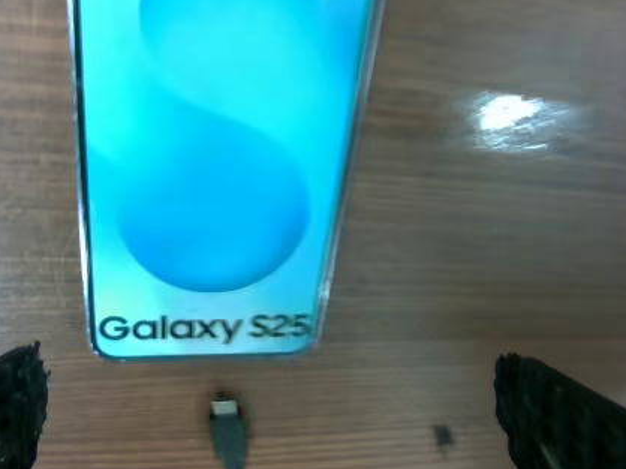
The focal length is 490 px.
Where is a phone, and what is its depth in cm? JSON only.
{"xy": [223, 23], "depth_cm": 11.0}
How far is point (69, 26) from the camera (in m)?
0.106
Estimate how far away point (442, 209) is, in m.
0.154
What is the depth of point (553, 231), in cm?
16.8
